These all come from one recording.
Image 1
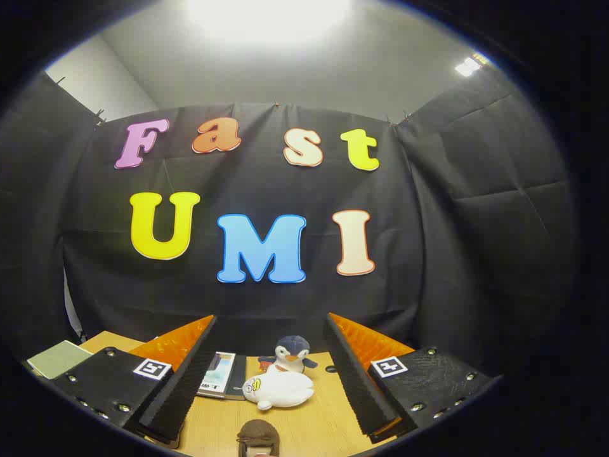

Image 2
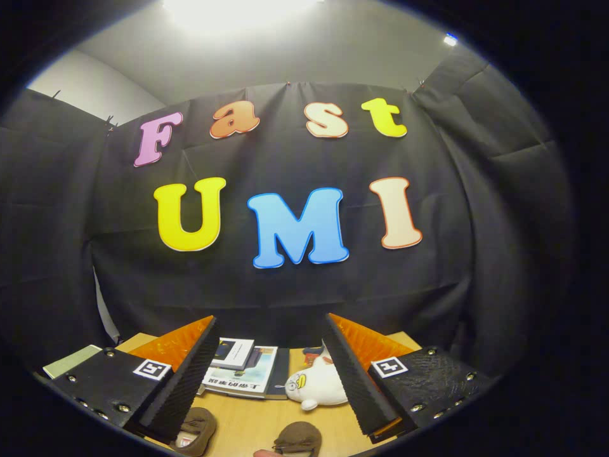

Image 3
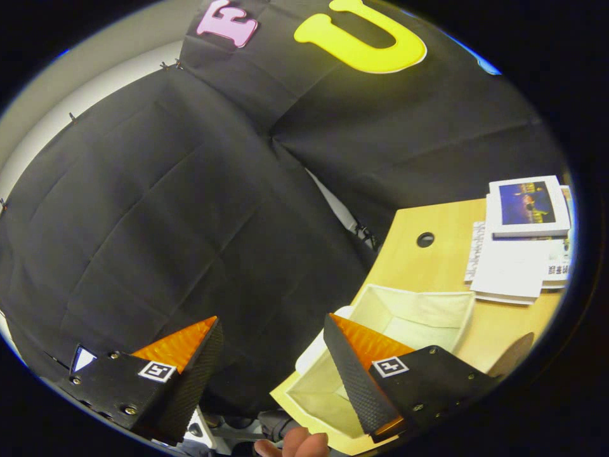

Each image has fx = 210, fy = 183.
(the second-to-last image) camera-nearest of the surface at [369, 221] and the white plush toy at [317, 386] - The white plush toy at [317, 386].
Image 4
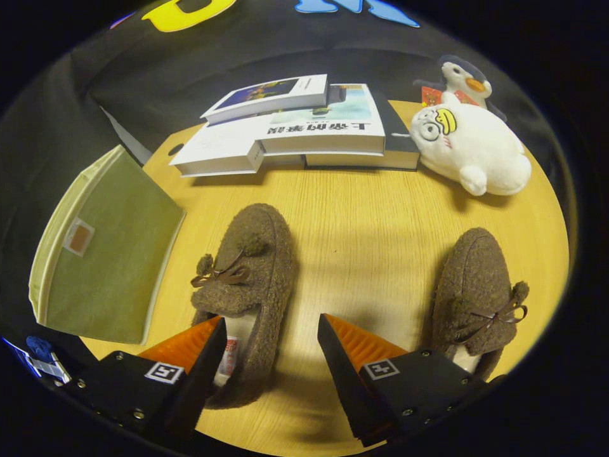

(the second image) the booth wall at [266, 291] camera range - 71.5 centimetres.
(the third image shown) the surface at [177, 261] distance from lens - 61.2 centimetres.
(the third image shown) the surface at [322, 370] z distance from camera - 26.4 centimetres.
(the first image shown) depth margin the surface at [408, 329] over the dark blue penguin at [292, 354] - 34.9 centimetres.
